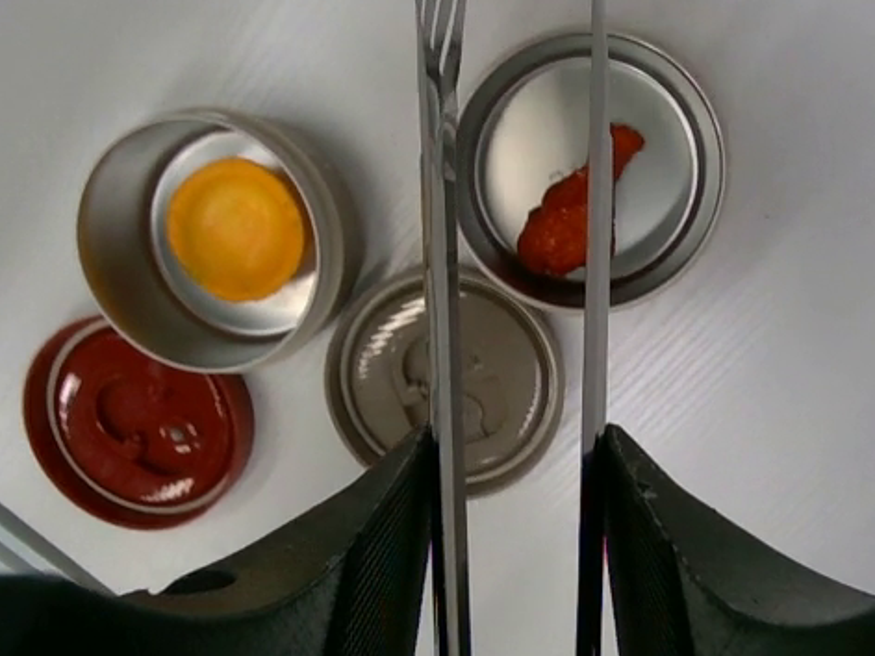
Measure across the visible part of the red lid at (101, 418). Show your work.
Physical span ≈ 11.7 cm
Opposite edges: (24, 385), (235, 476)
Apparent span = √((235 − 24)² + (476 − 385)²) = 230 px
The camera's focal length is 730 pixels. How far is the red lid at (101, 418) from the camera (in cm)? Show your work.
Distance = focal length × physical span ÷ apparent span = 730 × 11.7 ÷ 230 = 37.1 cm
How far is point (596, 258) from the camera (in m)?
0.316
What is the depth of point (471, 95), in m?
0.309
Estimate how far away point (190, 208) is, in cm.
32.2
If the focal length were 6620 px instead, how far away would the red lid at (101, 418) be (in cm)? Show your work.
Distance = focal length × physical span ÷ apparent span = 6620 × 11.7 ÷ 230 = 336.8 cm
